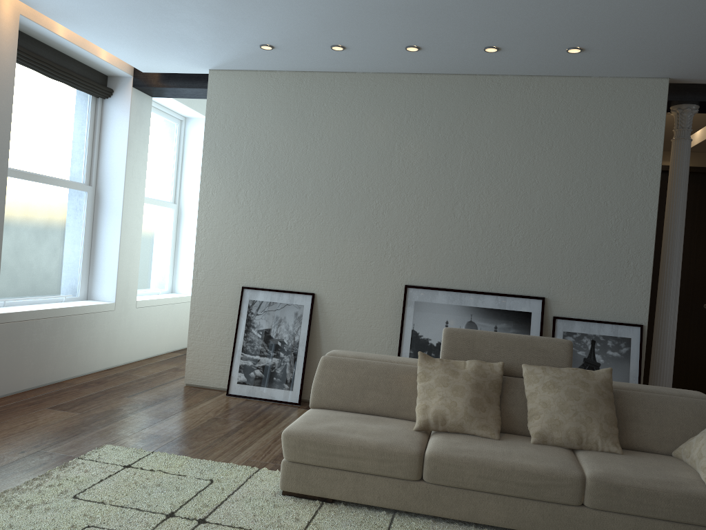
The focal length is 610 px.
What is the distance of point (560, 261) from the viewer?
16.8 ft

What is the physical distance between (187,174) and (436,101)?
3986 mm

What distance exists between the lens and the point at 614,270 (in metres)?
5.03

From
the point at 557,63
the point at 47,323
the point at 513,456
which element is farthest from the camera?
the point at 47,323

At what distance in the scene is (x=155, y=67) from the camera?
5.85m

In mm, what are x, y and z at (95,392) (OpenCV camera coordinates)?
(-2217, 1095, 5264)

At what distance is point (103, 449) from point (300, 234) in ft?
8.26

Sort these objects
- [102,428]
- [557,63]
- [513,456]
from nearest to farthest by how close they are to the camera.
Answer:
1. [513,456]
2. [102,428]
3. [557,63]

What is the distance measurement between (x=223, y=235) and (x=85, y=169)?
1.72m

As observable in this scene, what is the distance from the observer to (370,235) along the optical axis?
17.9 feet

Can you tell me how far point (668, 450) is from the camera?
338 cm

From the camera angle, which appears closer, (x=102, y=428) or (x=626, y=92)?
(x=102, y=428)

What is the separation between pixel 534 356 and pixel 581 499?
94cm

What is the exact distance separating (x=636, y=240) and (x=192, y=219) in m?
5.38

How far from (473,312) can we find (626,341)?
4.07ft

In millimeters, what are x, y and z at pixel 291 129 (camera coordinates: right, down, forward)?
(-560, -1242, 5607)

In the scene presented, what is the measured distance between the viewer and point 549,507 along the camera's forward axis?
302 centimetres

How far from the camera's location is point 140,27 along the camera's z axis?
479cm

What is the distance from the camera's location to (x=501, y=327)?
16.9 feet

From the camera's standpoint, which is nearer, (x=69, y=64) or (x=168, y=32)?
(x=168, y=32)

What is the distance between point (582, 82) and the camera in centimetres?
509

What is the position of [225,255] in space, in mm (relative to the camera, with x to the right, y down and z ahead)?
(-1199, -87, 5734)

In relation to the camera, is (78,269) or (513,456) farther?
(78,269)
